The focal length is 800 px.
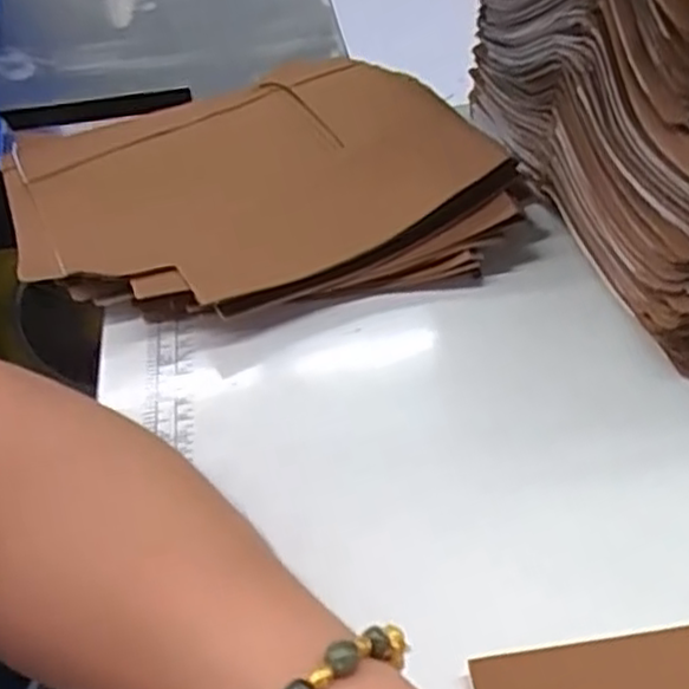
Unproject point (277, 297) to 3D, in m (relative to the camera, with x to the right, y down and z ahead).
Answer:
(-0.035, -0.025, 0.418)

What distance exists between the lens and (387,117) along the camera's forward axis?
0.48 meters

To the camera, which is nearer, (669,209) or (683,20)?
(683,20)

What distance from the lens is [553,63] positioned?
1.398 ft

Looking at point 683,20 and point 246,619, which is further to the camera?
point 683,20

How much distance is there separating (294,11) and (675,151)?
0.49 metres

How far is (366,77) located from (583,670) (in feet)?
1.28

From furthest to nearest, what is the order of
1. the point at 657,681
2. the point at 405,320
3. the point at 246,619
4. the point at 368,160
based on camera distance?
the point at 368,160, the point at 405,320, the point at 657,681, the point at 246,619

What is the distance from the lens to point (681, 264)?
0.36 m

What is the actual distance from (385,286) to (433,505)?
128mm

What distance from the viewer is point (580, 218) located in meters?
0.43

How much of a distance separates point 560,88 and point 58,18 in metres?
0.52

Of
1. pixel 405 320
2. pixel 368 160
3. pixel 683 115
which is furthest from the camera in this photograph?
pixel 368 160

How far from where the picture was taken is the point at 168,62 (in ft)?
2.39

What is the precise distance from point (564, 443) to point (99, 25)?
23.81 inches

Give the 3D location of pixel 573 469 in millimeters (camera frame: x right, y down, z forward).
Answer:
(103, 56, 358)

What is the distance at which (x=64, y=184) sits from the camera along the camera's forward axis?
0.51 meters

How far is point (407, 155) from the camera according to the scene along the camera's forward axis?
49.5cm

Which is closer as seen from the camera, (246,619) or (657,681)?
(246,619)

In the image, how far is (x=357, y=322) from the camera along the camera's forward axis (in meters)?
0.42

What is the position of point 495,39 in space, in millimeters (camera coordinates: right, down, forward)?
(91, -183, 473)

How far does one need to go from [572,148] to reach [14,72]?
0.51 m

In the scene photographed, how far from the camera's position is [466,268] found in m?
0.43
